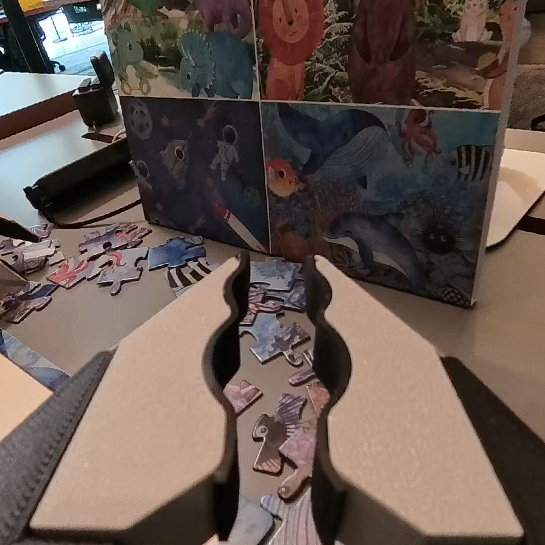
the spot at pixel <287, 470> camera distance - 217 mm
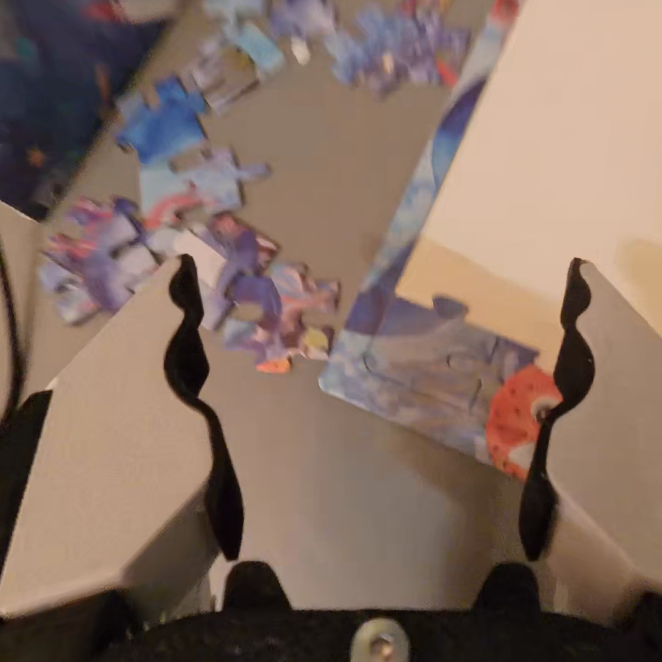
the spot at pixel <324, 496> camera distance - 198 mm
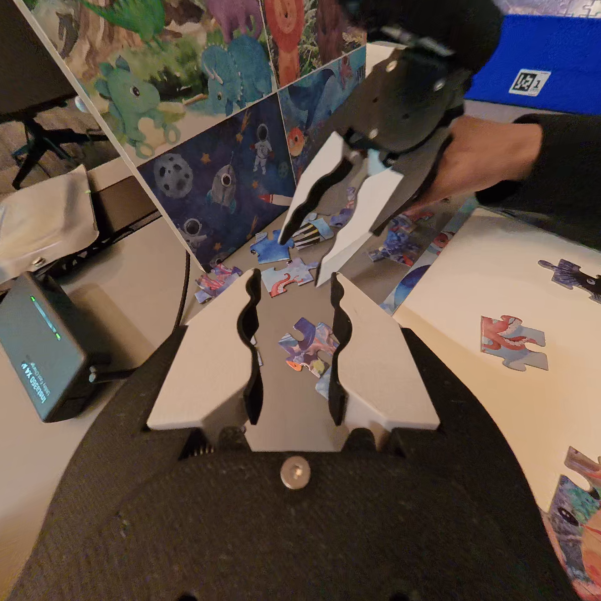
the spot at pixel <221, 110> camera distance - 205 mm
